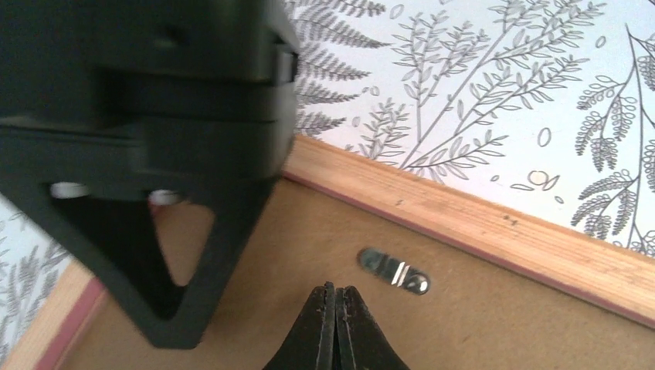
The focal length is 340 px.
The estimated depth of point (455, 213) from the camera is 0.11 m.
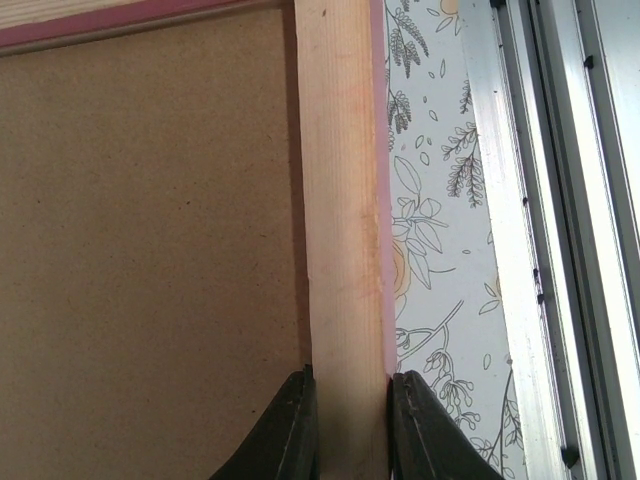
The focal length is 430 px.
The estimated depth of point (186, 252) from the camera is 0.12 m.
